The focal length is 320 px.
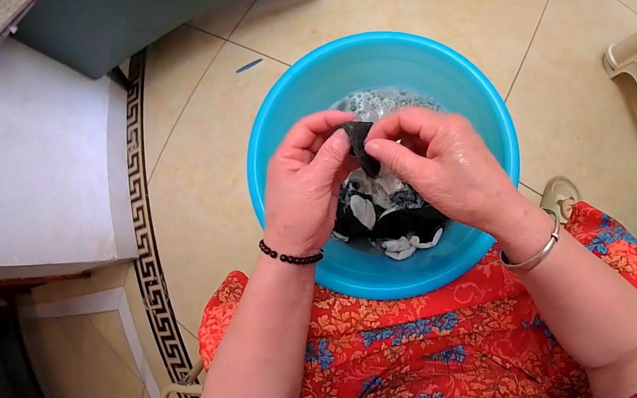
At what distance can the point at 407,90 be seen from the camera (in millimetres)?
498

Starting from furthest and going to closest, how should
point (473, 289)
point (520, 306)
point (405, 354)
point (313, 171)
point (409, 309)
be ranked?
1. point (405, 354)
2. point (409, 309)
3. point (473, 289)
4. point (520, 306)
5. point (313, 171)

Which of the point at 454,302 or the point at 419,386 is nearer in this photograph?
the point at 419,386

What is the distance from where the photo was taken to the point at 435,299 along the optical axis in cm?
37.8

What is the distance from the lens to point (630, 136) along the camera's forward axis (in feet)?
1.79

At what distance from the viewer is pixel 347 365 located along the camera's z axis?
0.38m

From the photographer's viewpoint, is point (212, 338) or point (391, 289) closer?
point (212, 338)

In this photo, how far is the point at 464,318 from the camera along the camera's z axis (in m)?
0.37

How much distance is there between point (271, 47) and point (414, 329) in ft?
2.63

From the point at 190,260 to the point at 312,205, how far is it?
74.9cm

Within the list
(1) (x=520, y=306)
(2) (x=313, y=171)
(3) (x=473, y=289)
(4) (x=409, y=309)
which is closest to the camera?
(2) (x=313, y=171)

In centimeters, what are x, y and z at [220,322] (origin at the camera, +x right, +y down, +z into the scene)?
(-11.7, 13.9, 33.9)

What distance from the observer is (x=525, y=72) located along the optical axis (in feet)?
2.14

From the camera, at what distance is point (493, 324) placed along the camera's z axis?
1.091 ft

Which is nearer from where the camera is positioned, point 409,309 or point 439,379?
point 439,379

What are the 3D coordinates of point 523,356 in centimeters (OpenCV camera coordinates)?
(24.5, 20.3, 30.6)

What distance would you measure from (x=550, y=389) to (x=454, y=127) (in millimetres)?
328

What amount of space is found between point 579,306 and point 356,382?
0.30 m

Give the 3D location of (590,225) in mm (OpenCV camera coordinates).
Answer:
(354, 39, 312)

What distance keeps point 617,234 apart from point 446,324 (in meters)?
0.25

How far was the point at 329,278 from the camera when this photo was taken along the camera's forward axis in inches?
16.62

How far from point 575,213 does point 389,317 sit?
0.31 metres

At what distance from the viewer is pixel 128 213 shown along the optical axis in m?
0.91
